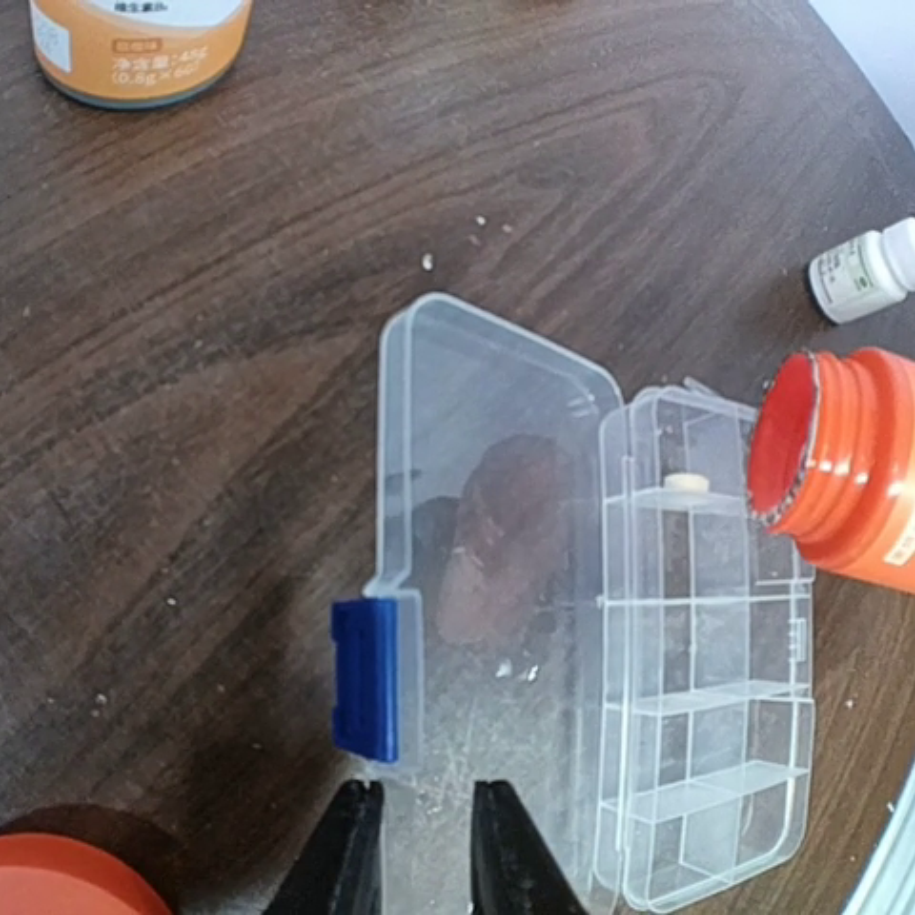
<question>If this photo were flipped vertically, top to bottom, would the orange cap at <29, 872> be on the right or left side of the small white bottle at <872, 271>?</question>
<answer>left</answer>
<question>Should I tell a person facing the camera to turn to their left from the small white bottle at <872, 271> to find the blue latch?</question>
<answer>no</answer>
<question>Which direction, left or right from the camera's perspective, does the orange cap at <29, 872> travel if someone pushes it directly toward the blue latch?</question>
<answer>right</answer>
